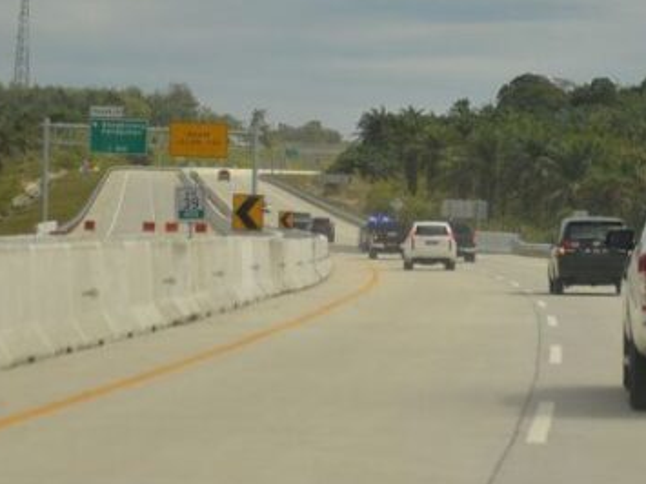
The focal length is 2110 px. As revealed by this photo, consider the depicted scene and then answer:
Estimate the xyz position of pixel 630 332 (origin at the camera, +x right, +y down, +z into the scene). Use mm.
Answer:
(2617, 768, 17913)

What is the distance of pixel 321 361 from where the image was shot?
23742mm

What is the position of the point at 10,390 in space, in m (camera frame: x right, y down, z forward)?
(-2.84, 1.34, 19.42)

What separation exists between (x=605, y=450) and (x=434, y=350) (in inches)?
454

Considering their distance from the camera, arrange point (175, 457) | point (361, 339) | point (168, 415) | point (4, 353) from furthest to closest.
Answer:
point (361, 339) → point (4, 353) → point (168, 415) → point (175, 457)

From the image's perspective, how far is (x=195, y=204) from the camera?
61934 millimetres

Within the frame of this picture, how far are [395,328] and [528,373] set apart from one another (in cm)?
939

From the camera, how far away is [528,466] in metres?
13.4

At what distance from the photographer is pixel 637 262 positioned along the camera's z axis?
17.4 meters

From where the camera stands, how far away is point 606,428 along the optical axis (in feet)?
52.2

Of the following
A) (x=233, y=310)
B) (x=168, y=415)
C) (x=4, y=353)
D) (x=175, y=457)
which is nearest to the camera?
(x=175, y=457)

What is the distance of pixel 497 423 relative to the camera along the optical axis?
53.6 feet

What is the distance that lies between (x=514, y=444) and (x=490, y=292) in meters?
33.7

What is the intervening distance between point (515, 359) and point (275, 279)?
888 inches

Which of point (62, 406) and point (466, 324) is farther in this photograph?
point (466, 324)

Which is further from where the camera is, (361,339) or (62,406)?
(361,339)

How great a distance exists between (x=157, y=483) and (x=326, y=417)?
14.3 feet

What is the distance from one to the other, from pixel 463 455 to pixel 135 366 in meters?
9.24

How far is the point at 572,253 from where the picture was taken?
45435 mm

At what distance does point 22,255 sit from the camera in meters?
23.4

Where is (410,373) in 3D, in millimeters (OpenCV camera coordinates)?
(900, 1355, 21761)

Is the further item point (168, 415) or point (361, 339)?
point (361, 339)

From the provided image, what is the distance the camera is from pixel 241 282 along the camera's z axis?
41.0m
